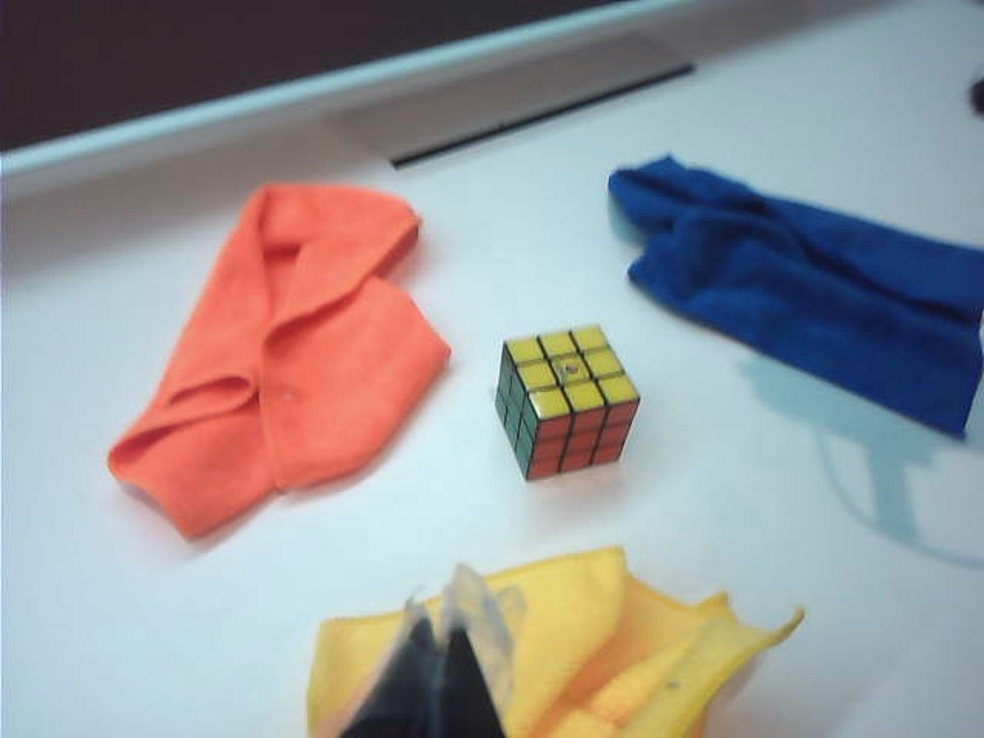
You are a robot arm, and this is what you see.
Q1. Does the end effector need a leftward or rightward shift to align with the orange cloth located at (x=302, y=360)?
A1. left

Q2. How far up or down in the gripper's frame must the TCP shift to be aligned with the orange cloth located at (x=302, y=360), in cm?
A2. 11.3 down

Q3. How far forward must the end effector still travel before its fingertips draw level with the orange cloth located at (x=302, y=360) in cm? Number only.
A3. 29.4

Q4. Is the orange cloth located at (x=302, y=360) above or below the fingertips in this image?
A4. above

